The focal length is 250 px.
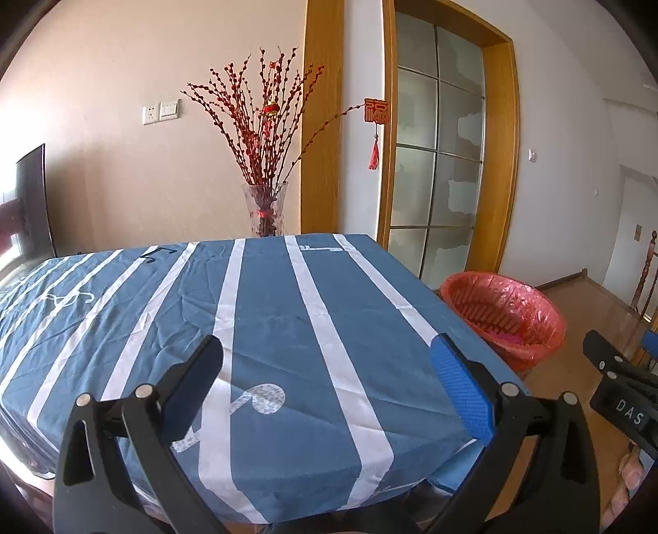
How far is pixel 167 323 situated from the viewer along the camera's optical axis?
11.97 inches

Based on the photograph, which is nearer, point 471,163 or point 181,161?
point 181,161

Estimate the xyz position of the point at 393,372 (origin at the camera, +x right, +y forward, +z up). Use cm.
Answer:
(7.2, 25.3, -11.3)

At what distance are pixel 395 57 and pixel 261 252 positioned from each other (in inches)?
41.58

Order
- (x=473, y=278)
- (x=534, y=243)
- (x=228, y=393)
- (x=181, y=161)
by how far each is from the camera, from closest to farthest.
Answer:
1. (x=228, y=393)
2. (x=473, y=278)
3. (x=181, y=161)
4. (x=534, y=243)

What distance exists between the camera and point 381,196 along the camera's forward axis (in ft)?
3.594

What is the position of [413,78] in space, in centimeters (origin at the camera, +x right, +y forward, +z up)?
(51.4, 113.1, 113.8)

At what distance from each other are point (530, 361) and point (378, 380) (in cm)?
25.5

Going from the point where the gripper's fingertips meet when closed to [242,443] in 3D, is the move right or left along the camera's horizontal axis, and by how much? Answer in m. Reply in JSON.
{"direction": "left", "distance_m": 0.071}

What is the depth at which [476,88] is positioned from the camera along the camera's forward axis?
1.216m

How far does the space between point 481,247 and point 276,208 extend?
1570 millimetres

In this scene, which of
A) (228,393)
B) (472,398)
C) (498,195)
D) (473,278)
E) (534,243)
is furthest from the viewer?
(534,243)

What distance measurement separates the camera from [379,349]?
0.943 feet

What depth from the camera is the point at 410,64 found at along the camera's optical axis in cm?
108.2

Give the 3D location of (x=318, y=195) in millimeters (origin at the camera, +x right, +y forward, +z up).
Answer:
(-36, 1020, 303)

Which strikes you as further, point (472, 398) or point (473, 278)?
point (473, 278)

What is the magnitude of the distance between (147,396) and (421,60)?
179.2 centimetres

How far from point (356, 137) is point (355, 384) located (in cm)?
100.1

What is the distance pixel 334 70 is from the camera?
80.5 centimetres

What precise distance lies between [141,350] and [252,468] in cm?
20.9

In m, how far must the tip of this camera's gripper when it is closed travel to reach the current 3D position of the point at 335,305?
0.246

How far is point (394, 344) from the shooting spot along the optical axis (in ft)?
0.973

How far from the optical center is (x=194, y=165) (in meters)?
0.854

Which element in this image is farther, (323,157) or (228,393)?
(323,157)

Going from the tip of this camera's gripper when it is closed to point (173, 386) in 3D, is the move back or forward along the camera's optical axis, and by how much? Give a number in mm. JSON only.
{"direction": "back", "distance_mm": 63}

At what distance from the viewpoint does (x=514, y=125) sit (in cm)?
108.8

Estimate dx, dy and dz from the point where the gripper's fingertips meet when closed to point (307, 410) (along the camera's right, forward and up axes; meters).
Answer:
(-0.018, 0.076, -0.097)
